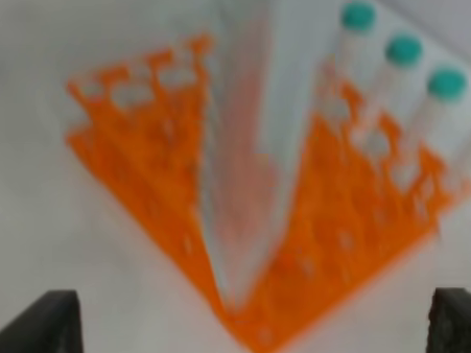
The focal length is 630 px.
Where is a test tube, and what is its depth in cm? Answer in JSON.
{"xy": [405, 49], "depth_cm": 37.3}
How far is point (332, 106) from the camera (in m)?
0.423
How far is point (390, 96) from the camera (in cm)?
40.0
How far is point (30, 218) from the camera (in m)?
0.376
